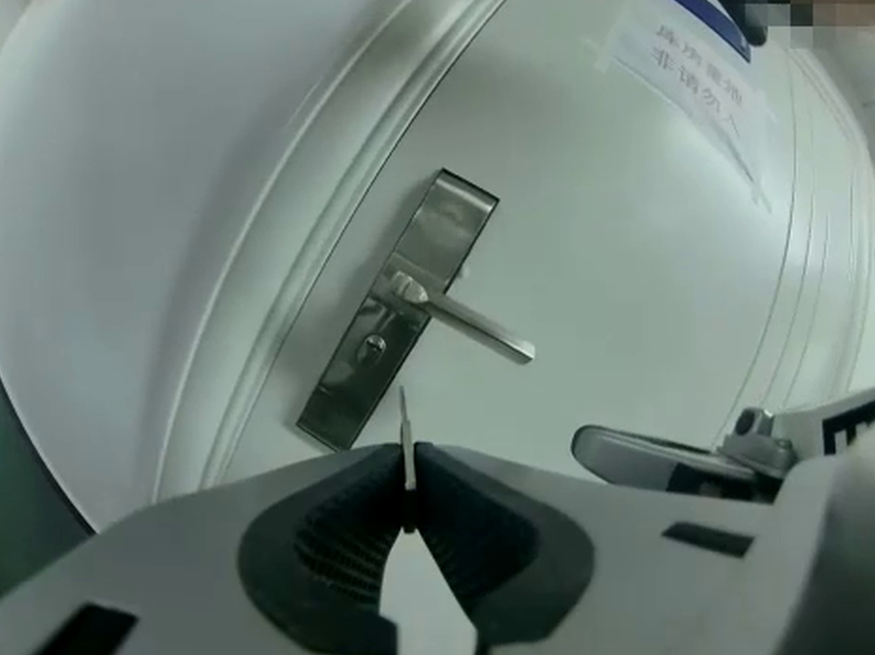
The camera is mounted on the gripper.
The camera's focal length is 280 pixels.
Prompt: Any idea how wide the lock plate located at (435,245) is in mm? No need to be exact. Don't use digits.
Response: Sixty-six millimetres

Prompt: Please tell me whether the lock plate located at (435,245) or the lever handle located at (405,285) is farther from the camera.
Response: The lock plate

Prompt: Based on this photo, what's the distance between the lever handle located at (405,285) and the lock plate located at (435,245) in mm? No need to be exact. Don't use digits.
Response: Sixty-eight millimetres

